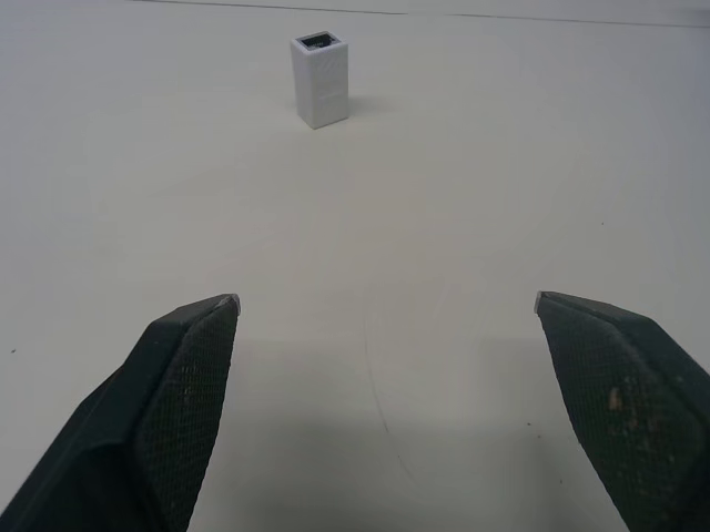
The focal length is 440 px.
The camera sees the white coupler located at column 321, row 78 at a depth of 18.8 cm.
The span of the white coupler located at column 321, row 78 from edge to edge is 2.4 cm.
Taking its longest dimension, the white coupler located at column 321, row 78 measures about 4.0 cm.
